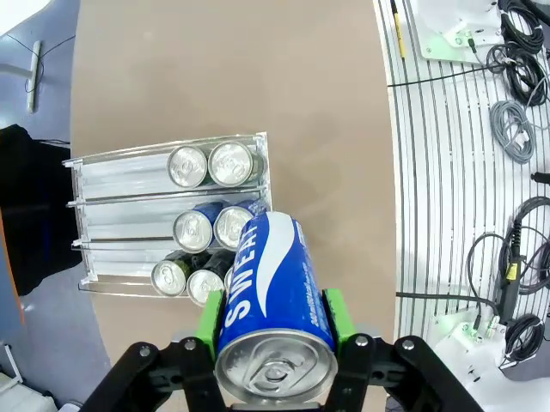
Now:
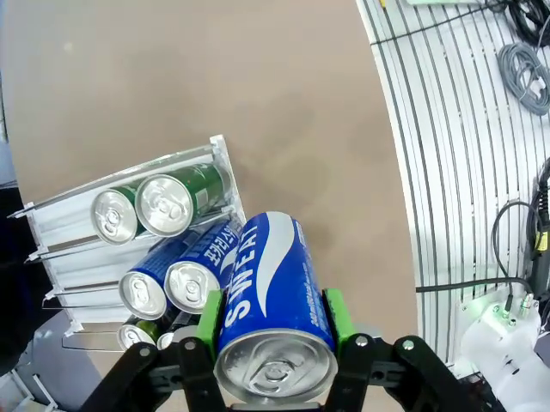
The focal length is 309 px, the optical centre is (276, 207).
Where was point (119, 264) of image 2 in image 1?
[151, 223]
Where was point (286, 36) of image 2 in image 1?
[326, 68]
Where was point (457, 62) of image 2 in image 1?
[455, 110]
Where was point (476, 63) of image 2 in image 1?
[471, 113]
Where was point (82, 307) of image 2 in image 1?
[102, 259]
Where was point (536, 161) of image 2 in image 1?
[513, 202]
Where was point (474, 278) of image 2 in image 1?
[448, 296]
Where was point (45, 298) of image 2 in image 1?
[73, 244]
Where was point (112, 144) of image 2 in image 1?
[172, 122]
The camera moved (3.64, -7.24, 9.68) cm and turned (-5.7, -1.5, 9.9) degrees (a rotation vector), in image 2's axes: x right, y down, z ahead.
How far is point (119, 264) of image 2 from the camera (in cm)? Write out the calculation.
In image 1: (151, 223)
Lens distortion: too large to triangulate
Estimated depth ≈ 41.2 cm
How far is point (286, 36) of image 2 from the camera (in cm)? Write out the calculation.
In image 1: (326, 68)
Lens distortion: too large to triangulate
Estimated depth ≈ 33.2 cm
